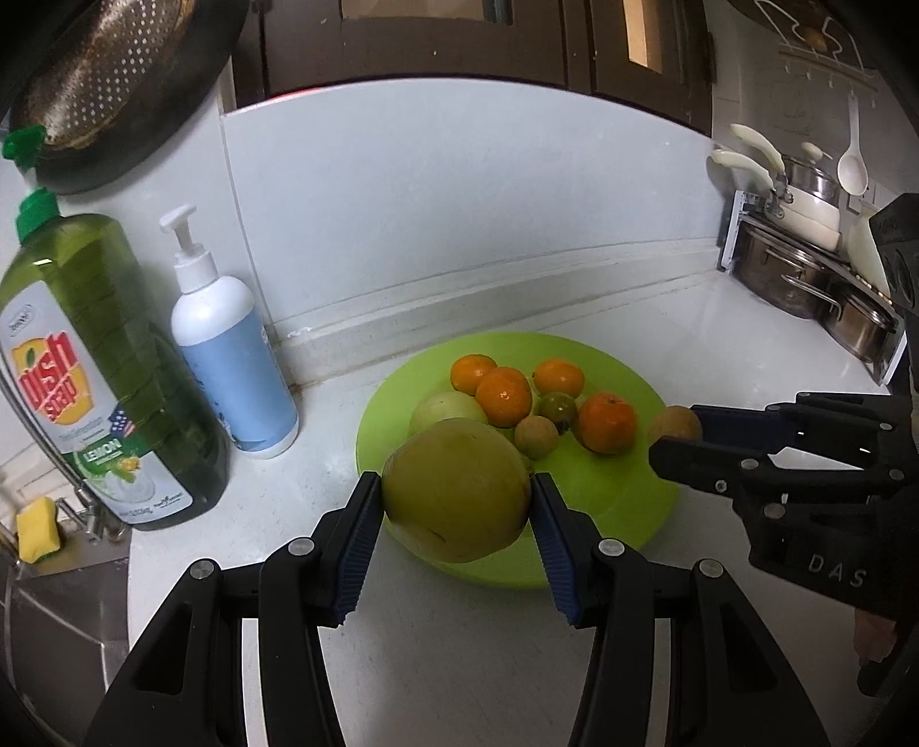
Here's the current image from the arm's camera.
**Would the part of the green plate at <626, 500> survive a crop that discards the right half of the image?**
no

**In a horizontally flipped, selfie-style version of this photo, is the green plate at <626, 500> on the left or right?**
left

